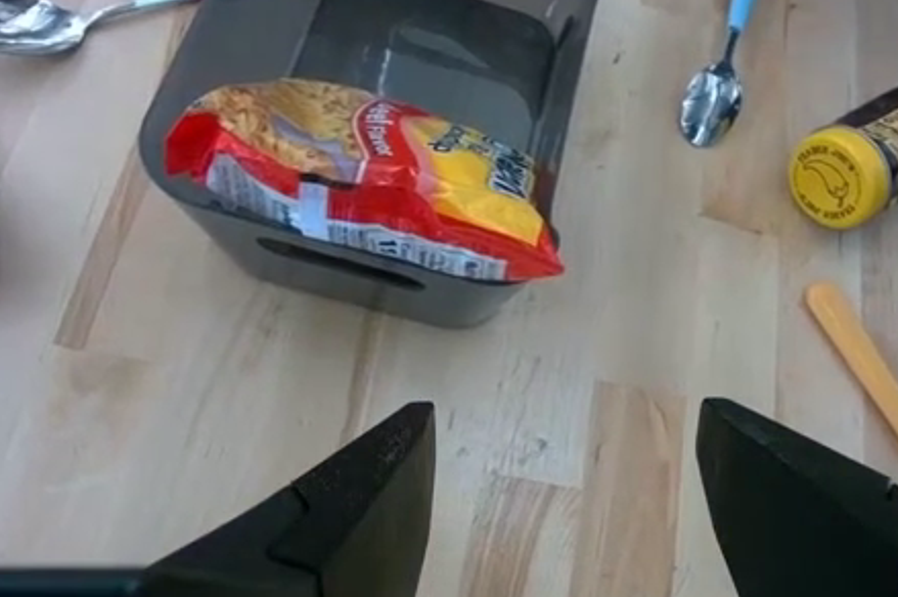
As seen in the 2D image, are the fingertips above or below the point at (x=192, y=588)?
above
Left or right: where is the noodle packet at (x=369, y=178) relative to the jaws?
left
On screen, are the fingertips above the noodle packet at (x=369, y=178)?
no
